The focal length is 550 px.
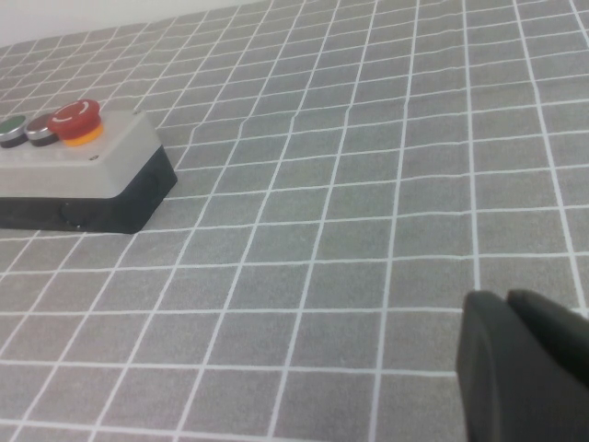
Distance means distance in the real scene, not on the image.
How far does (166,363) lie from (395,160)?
0.205 metres

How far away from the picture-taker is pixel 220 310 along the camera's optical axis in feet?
1.059

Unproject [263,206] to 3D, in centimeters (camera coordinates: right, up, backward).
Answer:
(-1.6, 1.4, -38.9)

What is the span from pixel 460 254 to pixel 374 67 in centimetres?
25.9

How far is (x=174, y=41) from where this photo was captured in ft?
2.287

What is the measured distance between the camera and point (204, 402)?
276mm

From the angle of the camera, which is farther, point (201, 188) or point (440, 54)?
point (440, 54)

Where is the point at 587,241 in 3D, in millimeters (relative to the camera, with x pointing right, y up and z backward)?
(153, -7, -286)

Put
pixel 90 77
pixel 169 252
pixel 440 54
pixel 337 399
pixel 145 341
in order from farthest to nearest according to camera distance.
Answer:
pixel 90 77, pixel 440 54, pixel 169 252, pixel 145 341, pixel 337 399

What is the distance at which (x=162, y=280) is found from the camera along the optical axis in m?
0.358

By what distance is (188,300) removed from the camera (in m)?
0.337

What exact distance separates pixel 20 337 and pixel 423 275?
0.252 meters

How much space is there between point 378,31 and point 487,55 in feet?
0.440

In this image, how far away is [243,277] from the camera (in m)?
0.339

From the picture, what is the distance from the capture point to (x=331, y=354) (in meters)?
0.278

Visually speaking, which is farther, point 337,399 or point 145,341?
point 145,341

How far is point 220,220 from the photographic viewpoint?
391mm

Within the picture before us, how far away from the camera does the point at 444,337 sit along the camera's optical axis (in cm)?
26.7

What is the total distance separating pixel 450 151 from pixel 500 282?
125mm

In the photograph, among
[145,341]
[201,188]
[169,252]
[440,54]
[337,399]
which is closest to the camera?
[337,399]

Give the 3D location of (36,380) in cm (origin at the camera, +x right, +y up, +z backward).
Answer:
(-14.3, -8.8, -32.0)

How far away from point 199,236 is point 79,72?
424 mm

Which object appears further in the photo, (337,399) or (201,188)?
(201,188)
